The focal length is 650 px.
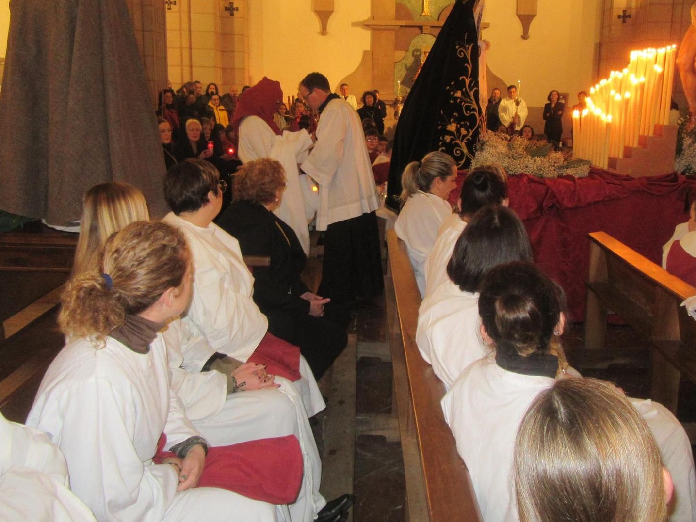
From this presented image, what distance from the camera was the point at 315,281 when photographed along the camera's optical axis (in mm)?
5539

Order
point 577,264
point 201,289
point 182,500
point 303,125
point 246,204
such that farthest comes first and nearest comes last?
point 303,125, point 577,264, point 246,204, point 201,289, point 182,500

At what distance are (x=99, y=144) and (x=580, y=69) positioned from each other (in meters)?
13.6

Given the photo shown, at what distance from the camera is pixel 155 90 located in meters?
6.99

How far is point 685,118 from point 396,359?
3759 millimetres

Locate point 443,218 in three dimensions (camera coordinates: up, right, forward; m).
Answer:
(0.25, 0.55, 3.73)

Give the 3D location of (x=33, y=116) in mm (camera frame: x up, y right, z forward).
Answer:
(597, -1290, 2706)

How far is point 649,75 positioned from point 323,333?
2.85 metres

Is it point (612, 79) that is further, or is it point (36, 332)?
point (612, 79)

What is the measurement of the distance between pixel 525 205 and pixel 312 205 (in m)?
1.78

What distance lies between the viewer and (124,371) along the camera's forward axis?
173 cm

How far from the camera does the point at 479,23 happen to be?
4.64 meters

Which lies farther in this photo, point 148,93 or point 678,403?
point 678,403

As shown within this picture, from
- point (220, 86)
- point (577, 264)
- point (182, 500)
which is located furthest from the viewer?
point (220, 86)

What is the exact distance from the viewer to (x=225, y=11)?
1268 cm

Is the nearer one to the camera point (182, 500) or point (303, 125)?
point (182, 500)

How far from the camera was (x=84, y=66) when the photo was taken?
2.64 metres

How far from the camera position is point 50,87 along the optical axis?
8.69 feet

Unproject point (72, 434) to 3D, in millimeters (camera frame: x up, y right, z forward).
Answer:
(-424, -674, 1648)

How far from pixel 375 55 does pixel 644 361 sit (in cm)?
1156

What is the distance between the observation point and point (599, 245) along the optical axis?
4.00m

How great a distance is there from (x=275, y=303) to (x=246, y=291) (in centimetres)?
55

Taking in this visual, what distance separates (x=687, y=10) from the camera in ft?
39.1
